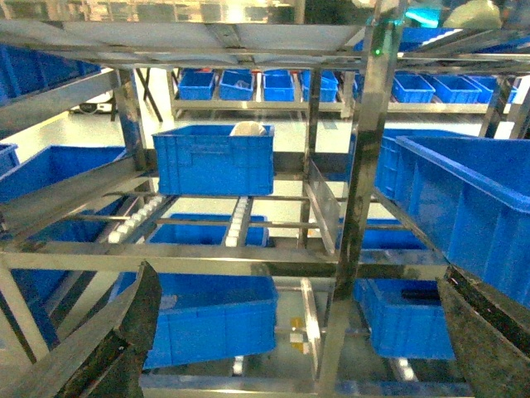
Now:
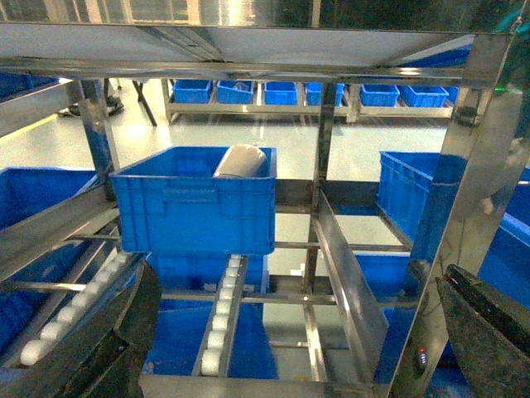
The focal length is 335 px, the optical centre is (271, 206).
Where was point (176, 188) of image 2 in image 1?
[201, 144]
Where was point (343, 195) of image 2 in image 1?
[330, 165]
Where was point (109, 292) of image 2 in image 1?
[152, 218]
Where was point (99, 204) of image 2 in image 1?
[130, 171]
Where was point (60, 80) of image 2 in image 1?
[103, 69]
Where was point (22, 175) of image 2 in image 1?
[61, 152]
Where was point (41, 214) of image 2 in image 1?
[91, 171]
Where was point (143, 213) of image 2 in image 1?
[175, 164]
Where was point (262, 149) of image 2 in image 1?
[262, 126]
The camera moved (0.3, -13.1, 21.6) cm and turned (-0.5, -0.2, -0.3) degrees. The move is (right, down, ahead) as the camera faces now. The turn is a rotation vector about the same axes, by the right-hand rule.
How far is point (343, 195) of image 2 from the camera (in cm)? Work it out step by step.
In image 1: (330, 165)
Lens distortion: small
Without the rotation = (330, 165) rotated by (0.5, 0.2, 0.3) degrees = (331, 162)
Parallax in y = 162 - 195 = -33 px
Pixels from centre = 162 - 206 = -44 px
Depth = (focal length × move down - pixels from centre × move ahead) / parallax = (335 × (-13.1) - (-44) × 21.6) / (-33) = (-4388.5 - (-950.4)) / (-33) = -3438.1 / (-33) = 104.2 cm
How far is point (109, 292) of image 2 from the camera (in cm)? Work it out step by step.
In image 1: (152, 218)
Lens distortion: small
Without the rotation = (152, 218) rotated by (0.5, 0.2, 0.3) degrees = (153, 214)
Parallax in y = 214 - 292 = -78 px
Pixels from centre = 214 - 206 = 8 px
Depth = (focal length × move down - pixels from centre × move ahead) / parallax = (335 × (-13.1) - 8 × 21.6) / (-78) = (-4388.5 - 172.8) / (-78) = -4561.3 / (-78) = 58.5 cm
